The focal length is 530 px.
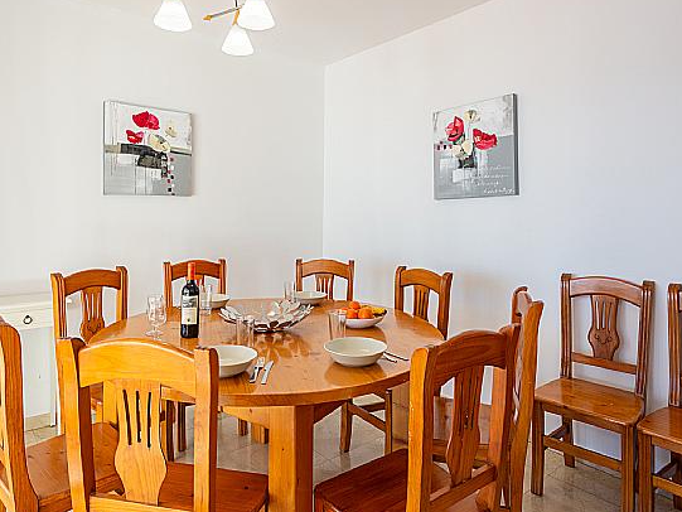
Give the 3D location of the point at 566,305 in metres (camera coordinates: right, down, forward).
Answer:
(1.15, 0.25, 2.67)

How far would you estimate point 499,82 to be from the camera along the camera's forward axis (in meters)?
3.06

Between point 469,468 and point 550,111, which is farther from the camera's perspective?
point 550,111

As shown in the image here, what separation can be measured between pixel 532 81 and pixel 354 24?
1.28 metres

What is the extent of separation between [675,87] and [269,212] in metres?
2.79

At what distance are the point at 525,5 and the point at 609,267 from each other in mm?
1534

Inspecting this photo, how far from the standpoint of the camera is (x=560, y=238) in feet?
9.21

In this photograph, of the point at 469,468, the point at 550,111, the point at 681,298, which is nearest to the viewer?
the point at 469,468

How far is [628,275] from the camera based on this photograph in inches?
100.0

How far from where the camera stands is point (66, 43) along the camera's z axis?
3.18 meters

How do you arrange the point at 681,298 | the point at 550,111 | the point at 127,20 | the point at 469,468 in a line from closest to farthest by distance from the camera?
the point at 469,468, the point at 681,298, the point at 550,111, the point at 127,20

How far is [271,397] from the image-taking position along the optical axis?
1435mm

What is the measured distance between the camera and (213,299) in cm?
266

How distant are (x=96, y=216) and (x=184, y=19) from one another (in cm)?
170

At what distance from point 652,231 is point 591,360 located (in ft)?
2.25

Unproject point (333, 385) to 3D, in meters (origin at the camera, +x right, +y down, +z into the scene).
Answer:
(-0.02, 0.37, 1.52)

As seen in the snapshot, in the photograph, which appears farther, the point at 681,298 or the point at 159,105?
the point at 159,105

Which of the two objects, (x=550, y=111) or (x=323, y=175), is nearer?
(x=550, y=111)

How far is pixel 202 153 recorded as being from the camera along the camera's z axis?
3770mm

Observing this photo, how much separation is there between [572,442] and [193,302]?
6.88 ft

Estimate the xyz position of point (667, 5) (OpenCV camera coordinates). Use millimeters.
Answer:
(1492, -1143, 2349)

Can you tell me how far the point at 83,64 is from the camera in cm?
324

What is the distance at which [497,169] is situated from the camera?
3059mm
